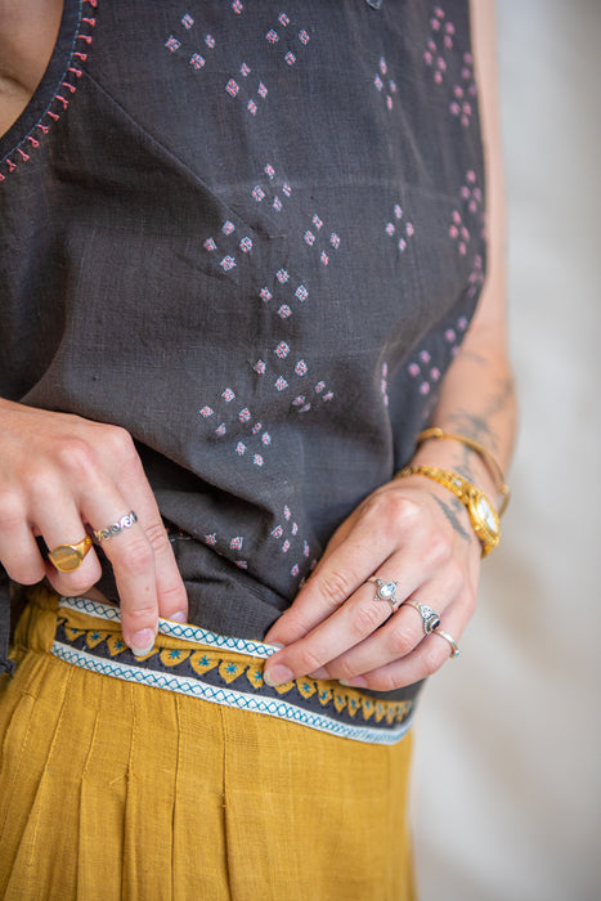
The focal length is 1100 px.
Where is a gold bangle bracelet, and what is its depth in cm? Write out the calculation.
Location: (476, 449)
Opposite edges: (433, 426), (510, 492)
Apparent span = sqrt((510 - 433)^2 + (492 - 426)^2) = 101 px
Physical span ≈ 5.9 cm
Depth = focal length * physical span / apparent span = 1100 * 5.9 / 101 = 64.3 cm
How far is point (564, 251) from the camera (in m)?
0.831
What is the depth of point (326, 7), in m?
0.547
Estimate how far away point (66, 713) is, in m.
0.524
